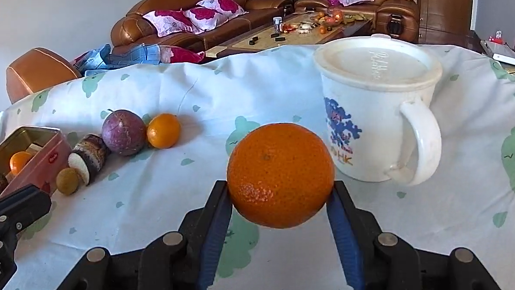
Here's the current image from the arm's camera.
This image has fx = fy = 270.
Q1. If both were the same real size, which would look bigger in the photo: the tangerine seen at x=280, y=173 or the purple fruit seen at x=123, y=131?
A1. The tangerine

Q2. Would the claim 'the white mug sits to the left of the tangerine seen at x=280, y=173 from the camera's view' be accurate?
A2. No

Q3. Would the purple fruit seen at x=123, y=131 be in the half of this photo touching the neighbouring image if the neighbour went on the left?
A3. Yes

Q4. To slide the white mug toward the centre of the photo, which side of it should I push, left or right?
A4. Right

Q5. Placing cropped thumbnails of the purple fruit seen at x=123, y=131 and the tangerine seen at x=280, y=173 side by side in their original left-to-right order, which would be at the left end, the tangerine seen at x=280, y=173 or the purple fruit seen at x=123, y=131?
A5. The purple fruit

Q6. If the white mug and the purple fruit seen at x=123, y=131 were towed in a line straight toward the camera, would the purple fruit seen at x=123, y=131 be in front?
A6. No

